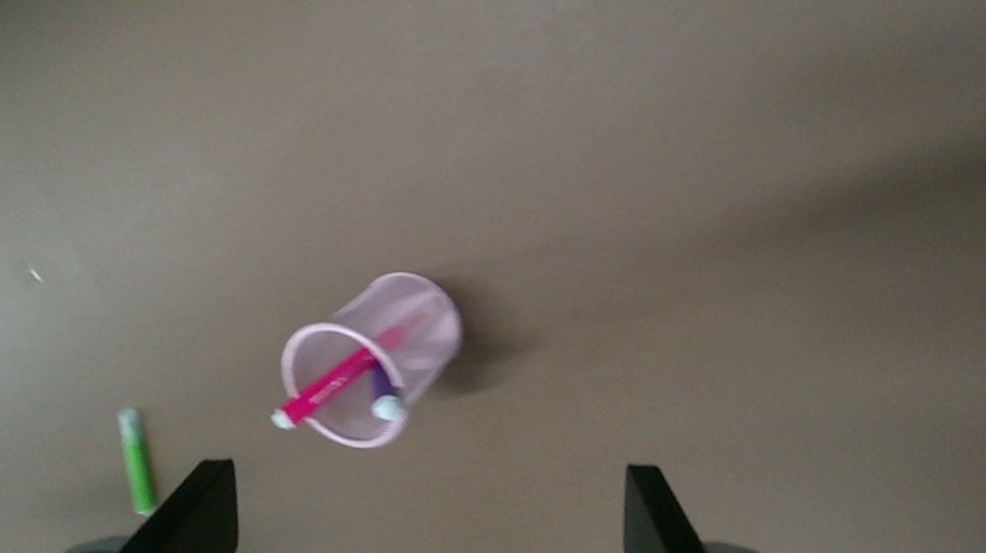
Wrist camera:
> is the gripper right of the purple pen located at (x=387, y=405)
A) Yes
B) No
A
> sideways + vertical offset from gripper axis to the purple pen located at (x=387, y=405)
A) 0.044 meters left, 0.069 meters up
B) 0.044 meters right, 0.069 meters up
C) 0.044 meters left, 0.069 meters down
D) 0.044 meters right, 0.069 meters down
C
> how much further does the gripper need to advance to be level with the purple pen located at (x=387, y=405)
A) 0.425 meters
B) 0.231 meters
B
